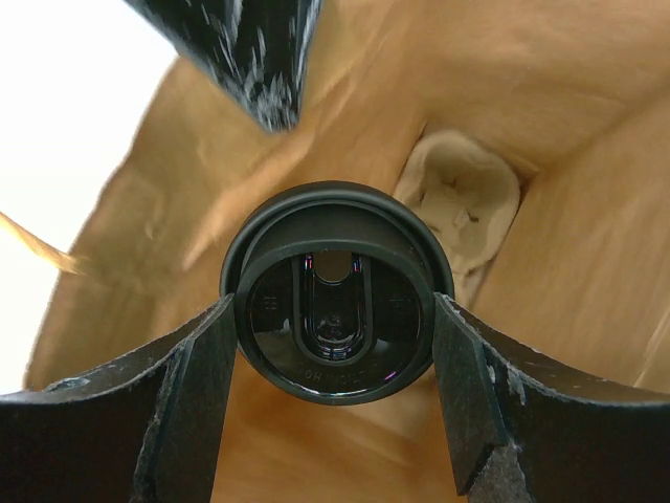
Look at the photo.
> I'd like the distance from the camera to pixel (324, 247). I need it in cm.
roughly 12.7 centimeters
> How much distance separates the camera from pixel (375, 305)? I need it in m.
roughly 0.143 meters
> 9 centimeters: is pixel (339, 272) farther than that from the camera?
yes
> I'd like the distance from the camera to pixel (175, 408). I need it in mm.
roughly 87 millimeters
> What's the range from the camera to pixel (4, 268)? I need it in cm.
roughly 41.4 centimeters
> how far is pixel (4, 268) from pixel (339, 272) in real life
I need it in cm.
roughly 43.6 centimeters
